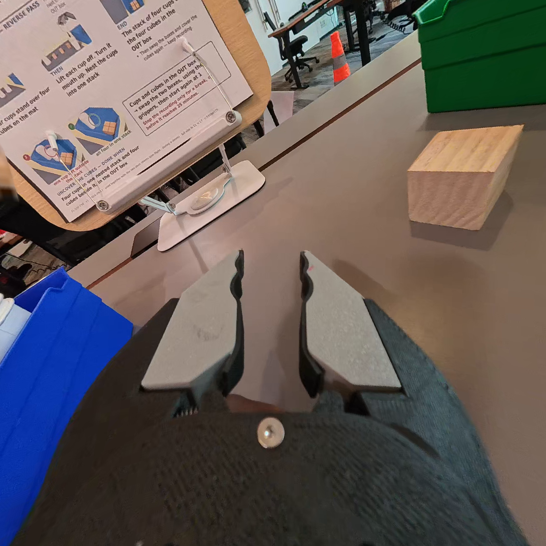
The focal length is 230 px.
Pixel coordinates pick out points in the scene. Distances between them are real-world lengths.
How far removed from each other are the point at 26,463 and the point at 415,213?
0.33 meters

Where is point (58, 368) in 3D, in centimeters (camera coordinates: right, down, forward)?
(-17.5, 7.8, 18.7)

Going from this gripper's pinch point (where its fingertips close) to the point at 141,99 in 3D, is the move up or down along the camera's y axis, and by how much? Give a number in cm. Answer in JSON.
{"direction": "up", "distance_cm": 18.9}

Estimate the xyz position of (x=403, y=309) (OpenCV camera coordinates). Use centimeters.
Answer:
(9.2, 2.6, 16.2)

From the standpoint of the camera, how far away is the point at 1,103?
249 mm

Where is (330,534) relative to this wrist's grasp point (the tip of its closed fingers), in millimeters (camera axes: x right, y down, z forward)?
(10, 57, -115)

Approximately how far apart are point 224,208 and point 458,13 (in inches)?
13.12

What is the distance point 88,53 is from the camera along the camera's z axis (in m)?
0.25

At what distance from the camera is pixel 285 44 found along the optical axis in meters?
3.38

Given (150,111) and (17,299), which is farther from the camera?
(150,111)

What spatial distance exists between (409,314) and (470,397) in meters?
0.05

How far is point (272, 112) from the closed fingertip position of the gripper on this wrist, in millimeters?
1784

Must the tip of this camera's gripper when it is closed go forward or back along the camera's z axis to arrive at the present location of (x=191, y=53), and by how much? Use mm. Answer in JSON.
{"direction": "forward", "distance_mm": 103}

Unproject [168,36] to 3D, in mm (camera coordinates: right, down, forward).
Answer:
(-117, -265, 257)

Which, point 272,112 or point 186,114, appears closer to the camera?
point 186,114

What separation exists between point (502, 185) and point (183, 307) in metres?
0.24

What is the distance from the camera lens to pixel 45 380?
174mm

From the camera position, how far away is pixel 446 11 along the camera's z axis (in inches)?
8.48

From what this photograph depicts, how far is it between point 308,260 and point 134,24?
13.31 inches

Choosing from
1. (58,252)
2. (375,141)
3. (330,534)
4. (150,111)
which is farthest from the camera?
(58,252)

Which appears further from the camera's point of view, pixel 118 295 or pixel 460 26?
pixel 118 295

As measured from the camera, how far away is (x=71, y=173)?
0.28m

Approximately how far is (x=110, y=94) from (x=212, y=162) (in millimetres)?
1617

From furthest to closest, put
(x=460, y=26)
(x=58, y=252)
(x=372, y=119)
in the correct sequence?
(x=58, y=252), (x=372, y=119), (x=460, y=26)

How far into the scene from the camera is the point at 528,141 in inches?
7.96

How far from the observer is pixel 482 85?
0.786 ft

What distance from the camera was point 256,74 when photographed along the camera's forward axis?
0.931 ft
